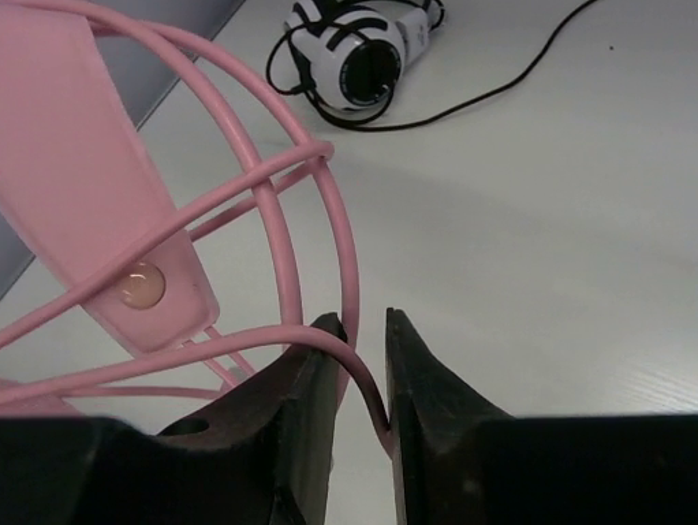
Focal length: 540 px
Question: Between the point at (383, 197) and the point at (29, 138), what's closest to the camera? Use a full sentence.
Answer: Checking the point at (383, 197) against the point at (29, 138), the one with less depth is the point at (29, 138).

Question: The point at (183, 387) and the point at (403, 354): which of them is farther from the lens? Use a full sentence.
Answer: Of the point at (183, 387) and the point at (403, 354), the camera is farther from the point at (183, 387).

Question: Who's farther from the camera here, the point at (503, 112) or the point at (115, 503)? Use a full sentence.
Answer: In this photo, of the point at (503, 112) and the point at (115, 503), the more distant one is the point at (503, 112).

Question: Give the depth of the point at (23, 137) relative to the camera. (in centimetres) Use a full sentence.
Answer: In this image, the depth of the point at (23, 137) is roughly 12.4 centimeters.

